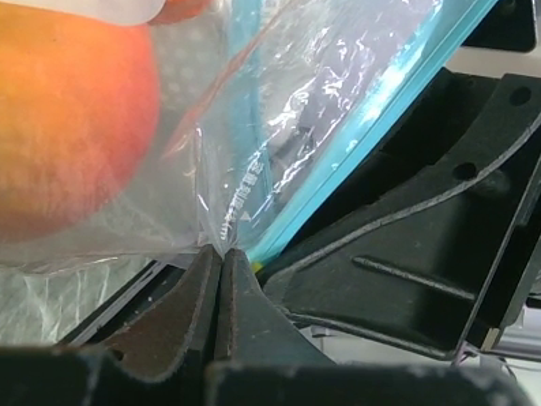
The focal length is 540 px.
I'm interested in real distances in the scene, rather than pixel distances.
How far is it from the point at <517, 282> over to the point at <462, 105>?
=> About 6.8 centimetres.
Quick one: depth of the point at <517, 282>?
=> About 19.1 centimetres.
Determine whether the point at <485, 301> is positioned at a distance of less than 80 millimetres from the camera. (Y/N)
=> N.
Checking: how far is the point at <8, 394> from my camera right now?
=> About 3.1 centimetres.
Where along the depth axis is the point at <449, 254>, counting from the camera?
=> About 18.8 centimetres.
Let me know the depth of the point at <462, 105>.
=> About 20.6 centimetres.
